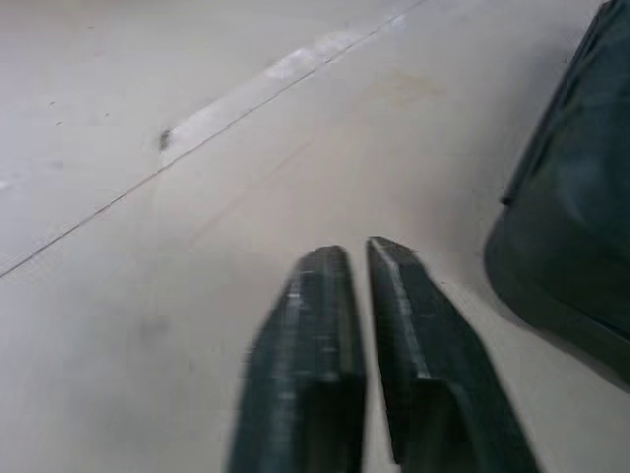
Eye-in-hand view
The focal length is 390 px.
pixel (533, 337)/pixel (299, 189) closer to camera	pixel (533, 337)
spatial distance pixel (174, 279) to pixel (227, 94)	109 millimetres
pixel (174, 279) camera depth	141 millimetres
